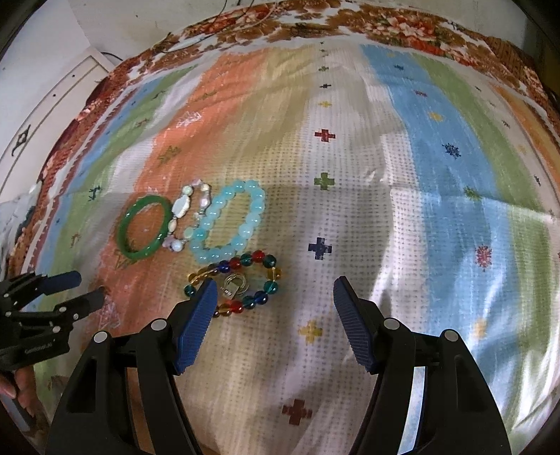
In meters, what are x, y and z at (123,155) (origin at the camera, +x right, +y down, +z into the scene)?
(-0.246, -0.113, 0.265)

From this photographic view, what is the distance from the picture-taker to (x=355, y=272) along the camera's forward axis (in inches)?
5.41

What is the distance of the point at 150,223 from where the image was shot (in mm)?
195

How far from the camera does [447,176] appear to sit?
6.01 inches

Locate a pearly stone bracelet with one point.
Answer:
(186, 217)

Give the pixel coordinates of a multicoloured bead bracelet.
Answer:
[240, 284]

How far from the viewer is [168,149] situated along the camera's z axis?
9.63 inches

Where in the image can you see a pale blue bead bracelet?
(230, 220)

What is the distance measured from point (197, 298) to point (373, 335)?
7.7cm

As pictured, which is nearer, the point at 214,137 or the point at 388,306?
the point at 388,306

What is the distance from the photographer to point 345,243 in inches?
5.84

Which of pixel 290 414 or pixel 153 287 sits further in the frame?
pixel 153 287

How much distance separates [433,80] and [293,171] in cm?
32.7

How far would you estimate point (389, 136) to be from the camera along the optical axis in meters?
0.181

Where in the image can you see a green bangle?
[145,227]

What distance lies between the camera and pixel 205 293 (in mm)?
99

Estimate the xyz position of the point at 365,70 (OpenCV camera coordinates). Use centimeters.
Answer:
(13.4, -24.5, 25.6)

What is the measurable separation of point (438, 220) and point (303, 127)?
15.6cm

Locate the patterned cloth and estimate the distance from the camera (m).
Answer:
[439, 174], 0.155 m

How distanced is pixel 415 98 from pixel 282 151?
0.669 ft

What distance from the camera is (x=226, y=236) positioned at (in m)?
0.169

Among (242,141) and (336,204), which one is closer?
(336,204)
